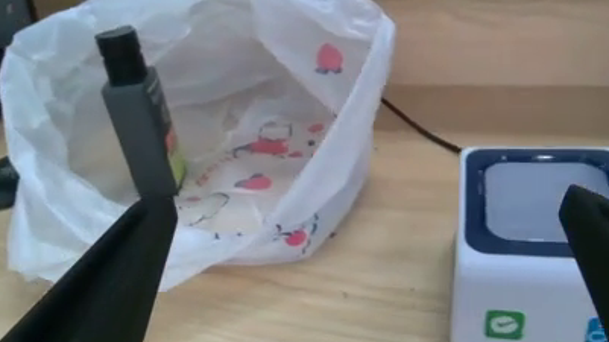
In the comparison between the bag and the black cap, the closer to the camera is the black cap.
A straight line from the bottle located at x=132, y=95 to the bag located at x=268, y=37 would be 12.9 cm long.
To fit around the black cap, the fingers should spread 2.9 cm.
